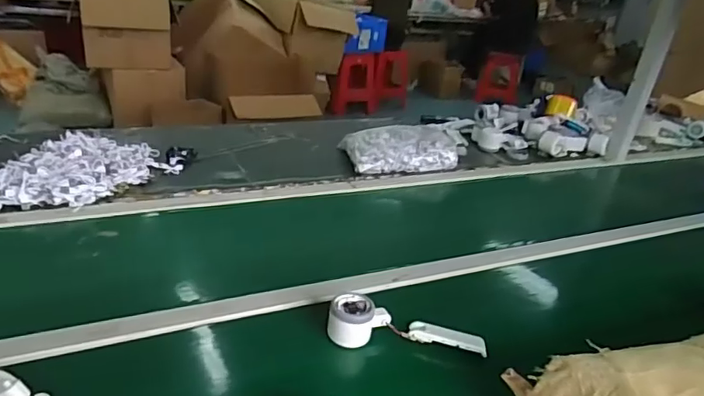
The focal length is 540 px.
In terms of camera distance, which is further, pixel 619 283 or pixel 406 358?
pixel 619 283

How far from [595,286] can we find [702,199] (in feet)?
1.24

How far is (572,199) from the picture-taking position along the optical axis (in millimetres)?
1619

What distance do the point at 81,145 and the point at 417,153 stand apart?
72.1 cm

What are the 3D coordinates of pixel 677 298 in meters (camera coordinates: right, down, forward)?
(0.803, 0.252, 1.385)

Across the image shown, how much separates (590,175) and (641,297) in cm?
35.2

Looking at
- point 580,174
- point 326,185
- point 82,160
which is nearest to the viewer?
point 82,160

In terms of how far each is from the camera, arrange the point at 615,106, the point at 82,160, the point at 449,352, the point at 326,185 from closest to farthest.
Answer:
the point at 449,352, the point at 82,160, the point at 326,185, the point at 615,106

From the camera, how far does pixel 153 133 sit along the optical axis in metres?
1.33

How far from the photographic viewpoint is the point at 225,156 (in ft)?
3.95

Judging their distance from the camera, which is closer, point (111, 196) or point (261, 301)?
point (261, 301)

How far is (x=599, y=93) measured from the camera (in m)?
1.82

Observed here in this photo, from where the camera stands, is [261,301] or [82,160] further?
[82,160]

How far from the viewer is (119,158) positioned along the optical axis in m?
1.06

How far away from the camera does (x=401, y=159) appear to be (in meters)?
1.26

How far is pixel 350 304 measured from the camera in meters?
0.71

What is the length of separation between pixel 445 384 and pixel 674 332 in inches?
39.32

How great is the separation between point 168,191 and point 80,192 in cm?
17.1

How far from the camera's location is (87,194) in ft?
3.08

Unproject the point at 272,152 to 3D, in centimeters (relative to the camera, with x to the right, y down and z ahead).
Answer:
(-20.2, -11.3, 135.2)

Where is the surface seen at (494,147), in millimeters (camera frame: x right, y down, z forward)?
(381, -133, 1505)

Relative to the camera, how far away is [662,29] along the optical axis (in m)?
1.40

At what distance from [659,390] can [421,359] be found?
29.1cm
